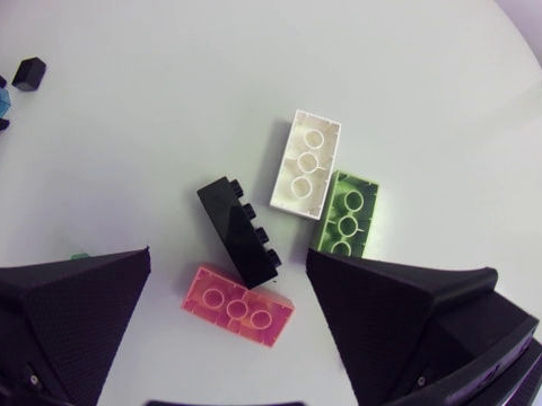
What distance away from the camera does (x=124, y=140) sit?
0.167 metres

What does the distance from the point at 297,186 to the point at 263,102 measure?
0.231ft

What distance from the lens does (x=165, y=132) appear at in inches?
6.70

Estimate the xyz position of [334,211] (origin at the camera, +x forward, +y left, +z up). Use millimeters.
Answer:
(160, -41, -6)

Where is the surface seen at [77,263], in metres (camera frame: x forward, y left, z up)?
(0.062, 0.059, -0.020)

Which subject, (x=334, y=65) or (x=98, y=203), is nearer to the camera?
(x=98, y=203)

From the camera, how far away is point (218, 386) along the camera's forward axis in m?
0.158

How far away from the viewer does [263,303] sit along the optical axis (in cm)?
14.8

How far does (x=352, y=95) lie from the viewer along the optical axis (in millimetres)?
183

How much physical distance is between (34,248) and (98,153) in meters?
0.112

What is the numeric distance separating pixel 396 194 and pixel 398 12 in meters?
0.202

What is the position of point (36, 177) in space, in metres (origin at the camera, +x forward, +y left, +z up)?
(0.158, 0.208, 0.020)

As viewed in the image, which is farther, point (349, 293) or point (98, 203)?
point (98, 203)

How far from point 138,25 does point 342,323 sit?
27.4 cm

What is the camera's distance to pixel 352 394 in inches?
6.49

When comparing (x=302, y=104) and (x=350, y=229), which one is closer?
(x=350, y=229)

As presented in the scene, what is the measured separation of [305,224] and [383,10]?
237mm

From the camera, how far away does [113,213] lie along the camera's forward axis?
0.163 m

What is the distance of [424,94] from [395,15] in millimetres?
100

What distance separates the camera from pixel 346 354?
3.18 inches

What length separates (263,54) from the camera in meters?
0.180
